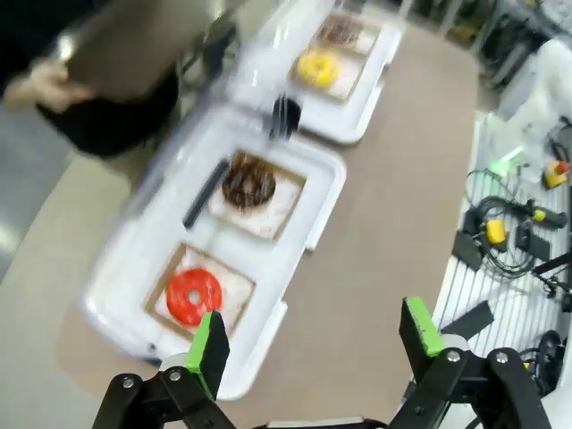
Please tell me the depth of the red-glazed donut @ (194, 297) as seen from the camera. 47.7 centimeters.
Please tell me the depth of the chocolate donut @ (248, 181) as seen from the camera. 55.4 centimeters.
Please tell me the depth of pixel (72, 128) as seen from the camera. 63.0 centimeters.
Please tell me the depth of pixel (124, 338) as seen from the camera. 45.5 centimeters.
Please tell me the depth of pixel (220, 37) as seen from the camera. 142.9 centimeters.
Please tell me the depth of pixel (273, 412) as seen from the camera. 45.2 centimeters.
